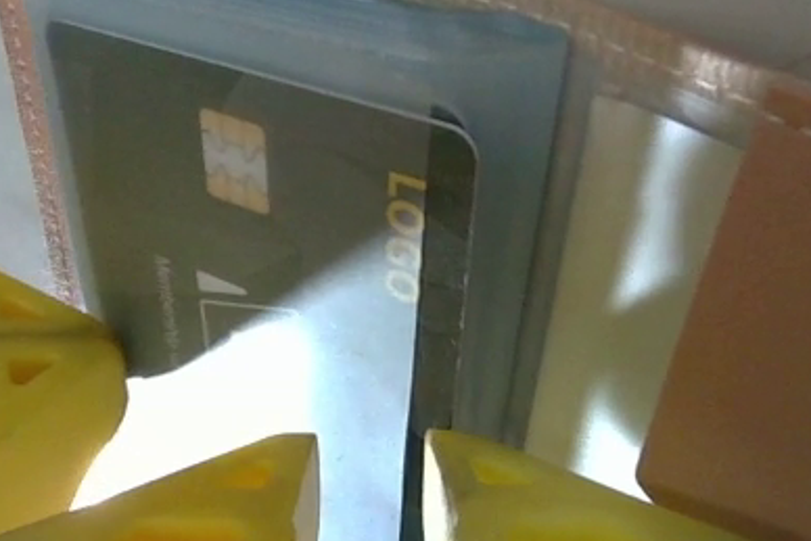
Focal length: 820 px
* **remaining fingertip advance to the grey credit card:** 1.1 cm
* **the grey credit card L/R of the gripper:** Left
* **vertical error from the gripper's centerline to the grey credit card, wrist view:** 3.0 cm up
